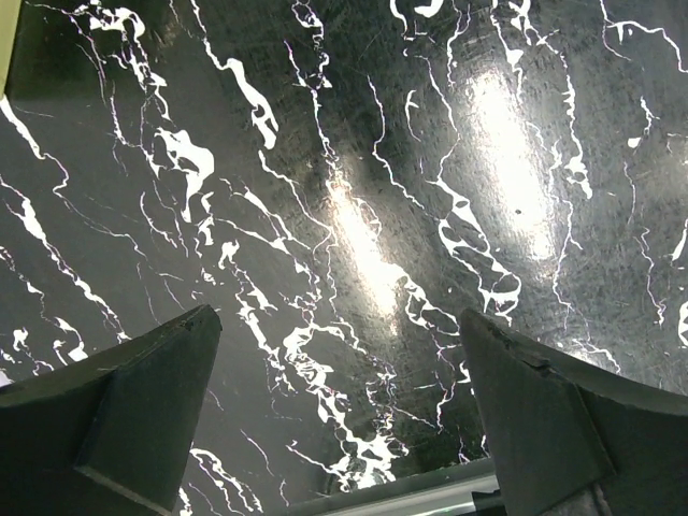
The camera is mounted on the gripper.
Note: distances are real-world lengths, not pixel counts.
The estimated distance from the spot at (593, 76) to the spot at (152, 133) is 251 millimeters.
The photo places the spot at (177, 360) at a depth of 112 millimeters.
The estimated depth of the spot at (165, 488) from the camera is 106 millimeters.
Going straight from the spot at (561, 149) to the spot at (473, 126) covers 52 millimeters.
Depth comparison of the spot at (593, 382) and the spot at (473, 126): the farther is the spot at (473, 126).
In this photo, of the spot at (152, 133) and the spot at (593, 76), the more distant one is the spot at (152, 133).
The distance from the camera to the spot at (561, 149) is 234 millimeters.
